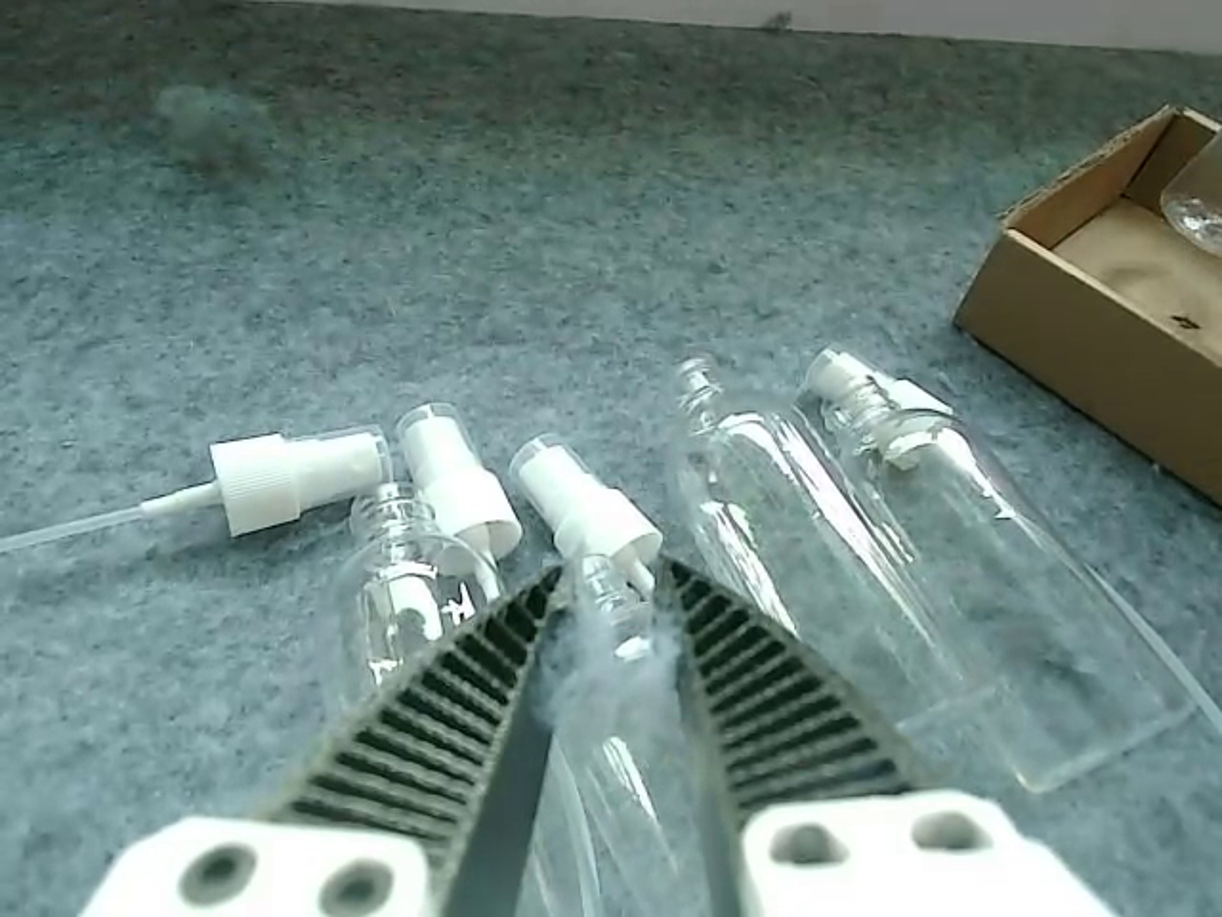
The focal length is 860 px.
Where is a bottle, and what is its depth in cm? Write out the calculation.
Pixel: (1089, 682)
Endpoints: (813, 364), (1122, 750)
Span in the image = sqrt((1122 - 813)^2 + (750 - 364)^2) = 494 px
Physical span ≈ 13.3 cm
Distance = focal length * physical span / span in the image = 860 * 13.3 / 494 = 23.2 cm
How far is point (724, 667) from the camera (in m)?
0.105
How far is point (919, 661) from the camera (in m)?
0.223
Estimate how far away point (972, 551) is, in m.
0.248
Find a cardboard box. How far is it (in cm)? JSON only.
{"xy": [1089, 295], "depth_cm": 27.1}
